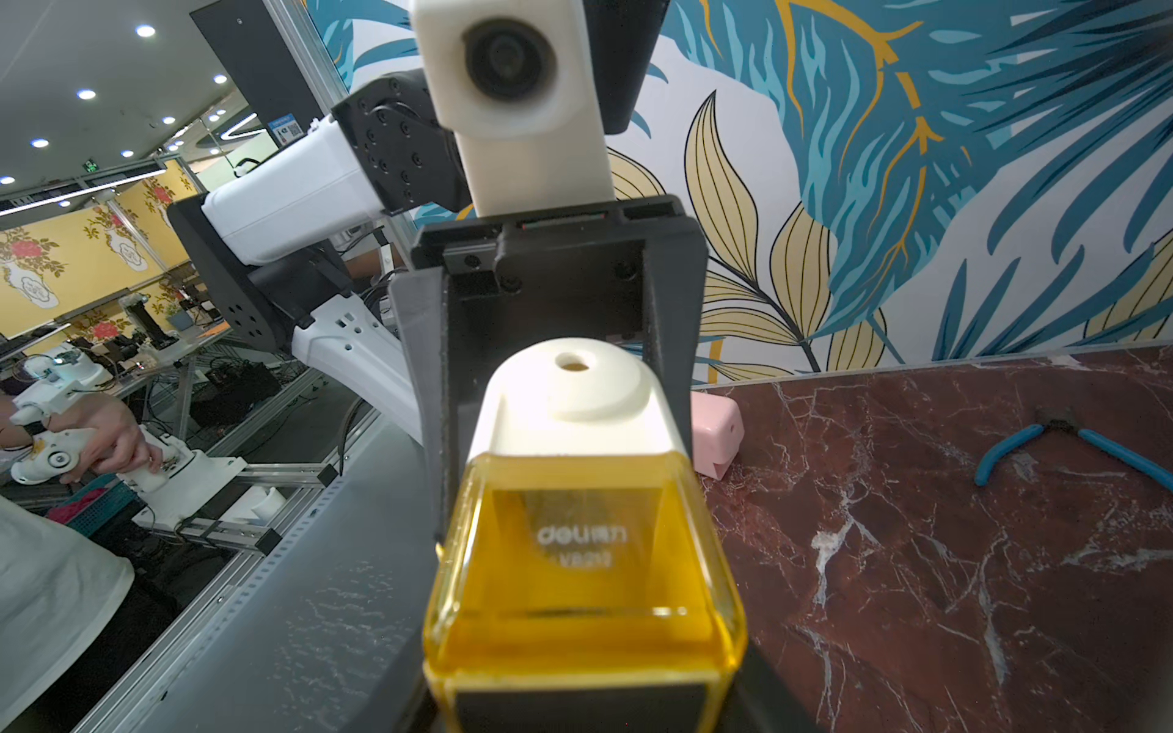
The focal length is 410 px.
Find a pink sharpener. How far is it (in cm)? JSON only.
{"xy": [718, 431], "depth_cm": 42.1}
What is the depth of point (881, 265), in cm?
50.1
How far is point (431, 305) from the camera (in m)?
0.126
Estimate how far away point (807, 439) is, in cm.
46.5
